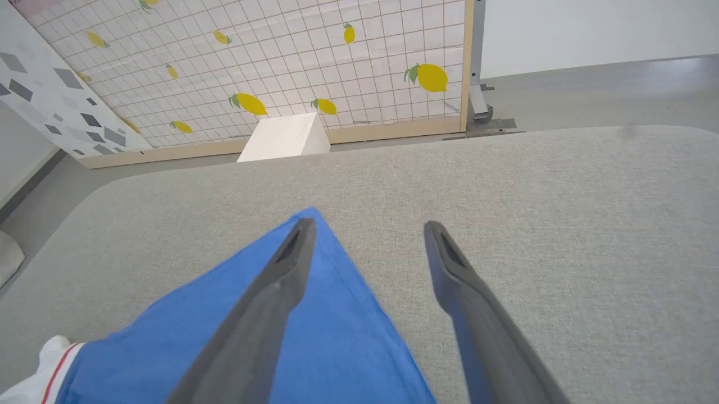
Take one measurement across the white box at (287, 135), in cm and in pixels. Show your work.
True span ≈ 25.5 cm
Edges: (248, 140), (325, 132)
Span in the image = sqrt((325 - 248)^2 + (140 - 132)^2) = 77 px
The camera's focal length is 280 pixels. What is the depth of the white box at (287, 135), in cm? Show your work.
Distance from the camera = focal length * true span / span in the image = 280 * 25.5 / 77 = 92.7 cm
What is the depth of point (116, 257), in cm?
37.8
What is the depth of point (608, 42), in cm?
80.2
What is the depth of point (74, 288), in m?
0.364
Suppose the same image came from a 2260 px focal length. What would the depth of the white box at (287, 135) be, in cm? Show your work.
Distance from the camera = focal length * true span / span in the image = 2260 * 25.5 / 77 = 748.4 cm
